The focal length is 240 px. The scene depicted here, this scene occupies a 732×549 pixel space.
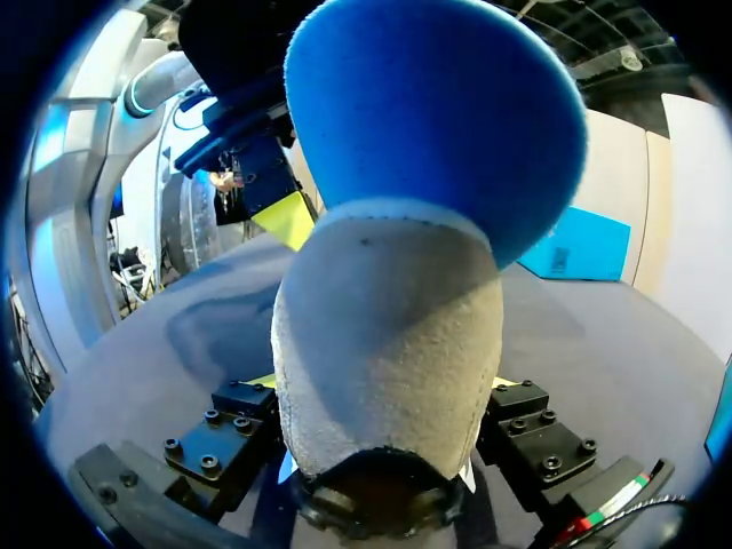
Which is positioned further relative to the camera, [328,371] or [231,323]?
[231,323]

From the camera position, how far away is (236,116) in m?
0.075

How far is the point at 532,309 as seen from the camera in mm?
264

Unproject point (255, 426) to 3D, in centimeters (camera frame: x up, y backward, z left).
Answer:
(-4.7, -6.1, 4.1)

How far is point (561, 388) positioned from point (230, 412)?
0.708 ft

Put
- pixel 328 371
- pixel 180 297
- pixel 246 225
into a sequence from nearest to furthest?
pixel 328 371 → pixel 180 297 → pixel 246 225

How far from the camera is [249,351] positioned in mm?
179

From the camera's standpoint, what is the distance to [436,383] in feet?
0.160

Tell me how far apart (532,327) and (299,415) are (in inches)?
10.04

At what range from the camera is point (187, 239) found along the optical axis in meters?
1.751

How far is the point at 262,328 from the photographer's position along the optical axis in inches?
8.34

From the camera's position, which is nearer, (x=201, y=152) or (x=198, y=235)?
(x=201, y=152)

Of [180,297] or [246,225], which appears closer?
[180,297]

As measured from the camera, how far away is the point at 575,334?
0.674 feet

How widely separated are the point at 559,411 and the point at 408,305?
16.9 cm

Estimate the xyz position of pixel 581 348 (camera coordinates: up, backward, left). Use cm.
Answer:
(-7.0, -18.1, -21.1)

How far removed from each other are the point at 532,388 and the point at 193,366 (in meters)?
0.233

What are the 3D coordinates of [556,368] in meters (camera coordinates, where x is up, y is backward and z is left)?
(-0.077, -0.161, -0.154)

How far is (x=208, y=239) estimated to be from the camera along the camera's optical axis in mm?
1874

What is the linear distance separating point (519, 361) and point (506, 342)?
1.19 inches

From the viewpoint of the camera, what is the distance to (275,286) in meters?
0.304

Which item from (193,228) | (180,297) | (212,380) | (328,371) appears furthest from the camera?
(193,228)

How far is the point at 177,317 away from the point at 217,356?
11.3 cm
